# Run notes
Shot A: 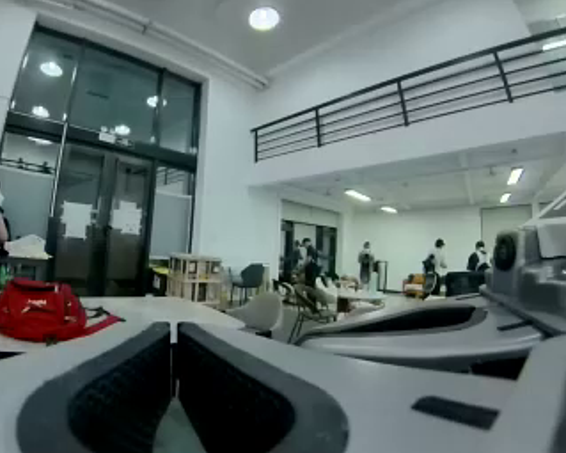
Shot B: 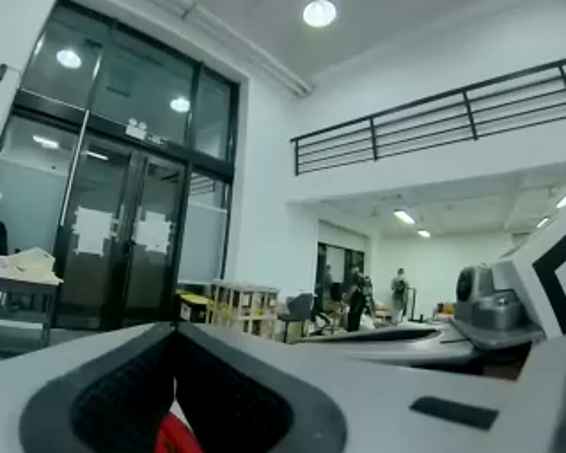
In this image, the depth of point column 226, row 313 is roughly 269 cm.
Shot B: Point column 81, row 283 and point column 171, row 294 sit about 126 cm from each other.
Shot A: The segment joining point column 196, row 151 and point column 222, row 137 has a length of 61 cm.
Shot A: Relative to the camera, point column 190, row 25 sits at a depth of 390 cm.
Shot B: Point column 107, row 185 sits 271 cm from the camera.
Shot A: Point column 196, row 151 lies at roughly 488 cm from the camera.
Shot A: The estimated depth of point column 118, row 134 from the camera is 356 cm.
